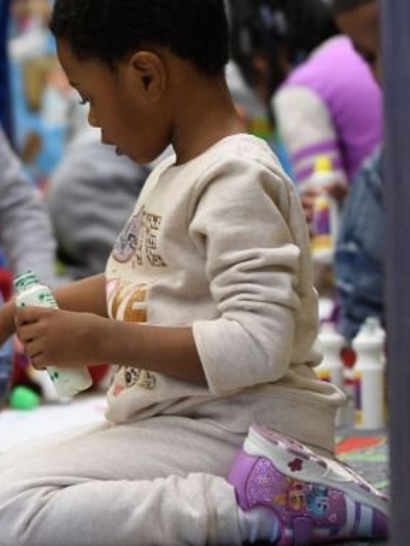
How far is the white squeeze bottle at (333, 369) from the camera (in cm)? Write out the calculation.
Edge pixels: (325, 323), (341, 428)
Actual size: about 18.2 cm
Apparent size = sqrt((341 - 325)^2 + (428 - 323)^2) = 106 px
Focal length: about 2660 px
Depth = focal length * actual size / apparent size = 2660 * 18.2 / 106 = 456.7 cm
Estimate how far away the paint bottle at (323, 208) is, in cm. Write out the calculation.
Edge pixels: (325, 153), (319, 261)
Actual size: about 21.5 cm
Apparent size = sqrt((325 - 319)^2 + (261 - 153)^2) = 108 px
Depth = focal length * actual size / apparent size = 2660 * 21.5 / 108 = 529.5 cm
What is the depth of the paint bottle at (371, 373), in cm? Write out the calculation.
Edge pixels: (369, 318), (371, 430)
Actual size: about 19.1 cm
Apparent size = sqrt((371 - 369)^2 + (430 - 318)^2) = 112 px
Depth = focal length * actual size / apparent size = 2660 * 19.1 / 112 = 453.6 cm
